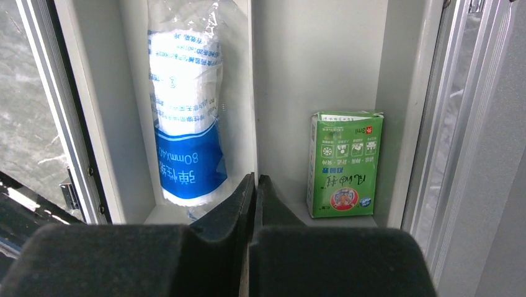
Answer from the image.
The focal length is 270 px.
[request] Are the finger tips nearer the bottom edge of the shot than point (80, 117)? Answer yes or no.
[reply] Yes
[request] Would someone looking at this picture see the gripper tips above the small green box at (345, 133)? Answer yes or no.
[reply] No
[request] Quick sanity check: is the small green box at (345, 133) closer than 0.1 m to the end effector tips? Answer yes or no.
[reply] Yes
